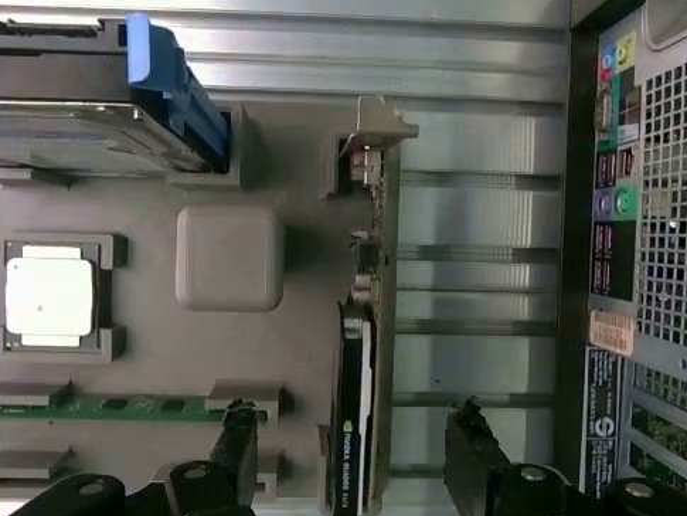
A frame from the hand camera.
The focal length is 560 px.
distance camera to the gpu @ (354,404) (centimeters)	22.0
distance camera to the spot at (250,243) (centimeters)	15.1
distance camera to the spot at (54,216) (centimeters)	28.2
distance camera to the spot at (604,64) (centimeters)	27.8
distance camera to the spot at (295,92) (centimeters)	29.5
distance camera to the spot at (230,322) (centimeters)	29.0
